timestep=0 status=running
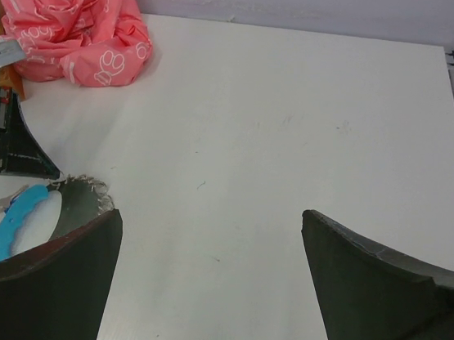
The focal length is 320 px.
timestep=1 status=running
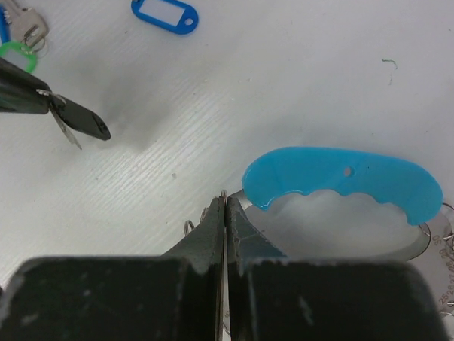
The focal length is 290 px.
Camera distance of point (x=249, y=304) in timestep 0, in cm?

36.4 cm

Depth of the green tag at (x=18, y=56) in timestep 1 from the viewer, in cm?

21.0 cm

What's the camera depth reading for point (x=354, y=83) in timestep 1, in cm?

18.8 cm

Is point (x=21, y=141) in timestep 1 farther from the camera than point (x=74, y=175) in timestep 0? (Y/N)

N

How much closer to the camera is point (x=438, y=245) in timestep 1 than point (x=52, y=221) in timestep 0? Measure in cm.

24.1 cm

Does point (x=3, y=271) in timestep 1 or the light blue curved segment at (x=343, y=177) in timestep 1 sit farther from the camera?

point (x=3, y=271) in timestep 1

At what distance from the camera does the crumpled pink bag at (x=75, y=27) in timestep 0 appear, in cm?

58.5 cm

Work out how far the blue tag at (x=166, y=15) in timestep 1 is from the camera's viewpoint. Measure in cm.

19.9 cm

